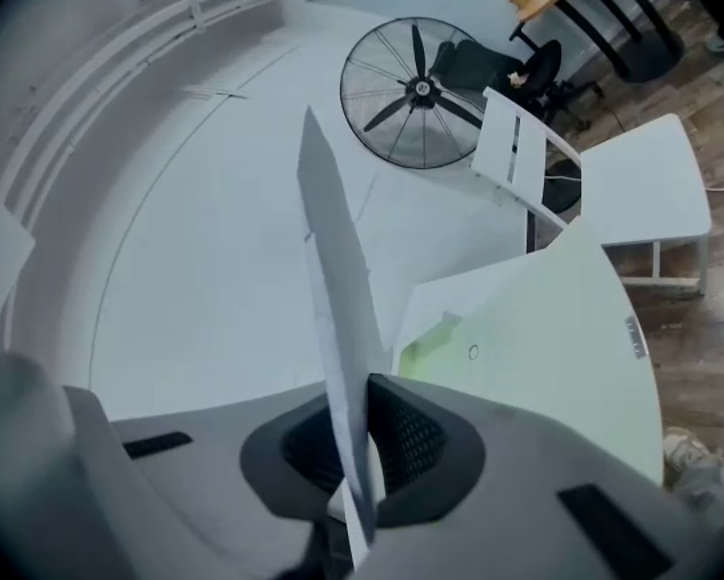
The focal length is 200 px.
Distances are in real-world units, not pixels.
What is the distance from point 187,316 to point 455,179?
151.9 cm

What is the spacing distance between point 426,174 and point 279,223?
2.679 feet

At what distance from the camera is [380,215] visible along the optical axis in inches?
35.25

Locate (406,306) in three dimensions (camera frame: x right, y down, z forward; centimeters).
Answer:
(18.8, 6.9, 85.0)

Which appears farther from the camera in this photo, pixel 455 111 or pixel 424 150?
pixel 424 150

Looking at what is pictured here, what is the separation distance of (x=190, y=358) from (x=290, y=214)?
28.78 inches

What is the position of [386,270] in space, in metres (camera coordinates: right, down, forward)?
(0.104, -0.087, 0.863)

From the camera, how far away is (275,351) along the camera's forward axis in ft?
2.411

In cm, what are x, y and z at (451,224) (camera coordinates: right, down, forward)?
(46.9, -34.2, 97.1)

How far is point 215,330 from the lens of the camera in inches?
27.34

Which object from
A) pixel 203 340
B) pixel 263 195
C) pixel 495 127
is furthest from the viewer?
pixel 263 195

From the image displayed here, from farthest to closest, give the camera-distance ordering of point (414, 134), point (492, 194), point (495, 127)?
1. point (492, 194)
2. point (414, 134)
3. point (495, 127)

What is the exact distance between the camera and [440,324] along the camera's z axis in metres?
0.462

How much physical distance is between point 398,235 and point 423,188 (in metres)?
0.335

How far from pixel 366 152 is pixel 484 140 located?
68.2 centimetres

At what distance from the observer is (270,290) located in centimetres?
75.9

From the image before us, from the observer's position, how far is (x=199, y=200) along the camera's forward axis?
730 millimetres

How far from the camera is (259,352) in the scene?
72.1 cm

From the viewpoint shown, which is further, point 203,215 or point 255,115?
point 255,115

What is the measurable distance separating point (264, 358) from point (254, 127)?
1.154 meters

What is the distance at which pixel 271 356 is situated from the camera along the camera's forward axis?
0.729m

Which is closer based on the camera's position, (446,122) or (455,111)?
(455,111)

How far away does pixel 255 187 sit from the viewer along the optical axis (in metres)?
0.793
